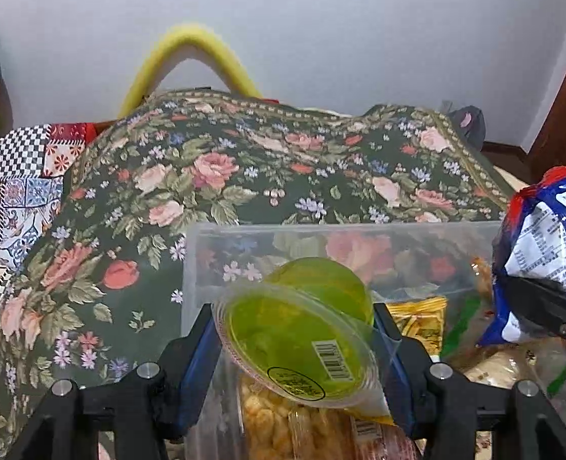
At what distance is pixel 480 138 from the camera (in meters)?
1.213

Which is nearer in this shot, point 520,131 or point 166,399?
point 166,399

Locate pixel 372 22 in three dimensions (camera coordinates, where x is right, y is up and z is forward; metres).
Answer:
(0.363, 0.864, 1.045)

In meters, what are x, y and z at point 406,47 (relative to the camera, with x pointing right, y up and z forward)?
(0.544, 0.821, 1.139)

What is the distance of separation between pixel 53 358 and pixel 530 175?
2371 mm

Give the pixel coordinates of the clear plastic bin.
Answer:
(347,230)

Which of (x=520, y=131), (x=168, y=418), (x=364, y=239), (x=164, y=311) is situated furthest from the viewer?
(x=520, y=131)

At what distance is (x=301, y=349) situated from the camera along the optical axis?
91mm

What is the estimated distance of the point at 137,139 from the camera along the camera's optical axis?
0.359m

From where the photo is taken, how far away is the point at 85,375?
0.520 feet

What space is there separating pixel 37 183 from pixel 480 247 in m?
0.792

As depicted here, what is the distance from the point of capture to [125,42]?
0.933 meters

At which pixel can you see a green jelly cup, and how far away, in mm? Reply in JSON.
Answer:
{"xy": [296, 339], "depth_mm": 90}

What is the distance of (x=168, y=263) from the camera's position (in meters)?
0.223

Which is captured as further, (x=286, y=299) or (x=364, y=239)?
(x=364, y=239)

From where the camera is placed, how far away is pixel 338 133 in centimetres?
49.8

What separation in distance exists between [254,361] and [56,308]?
185mm

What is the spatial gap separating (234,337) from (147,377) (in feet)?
0.117

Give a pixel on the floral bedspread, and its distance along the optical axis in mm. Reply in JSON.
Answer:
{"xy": [195, 167], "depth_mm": 298}

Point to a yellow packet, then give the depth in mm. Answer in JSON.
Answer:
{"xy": [417, 321], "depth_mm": 151}

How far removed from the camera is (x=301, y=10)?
0.986 meters
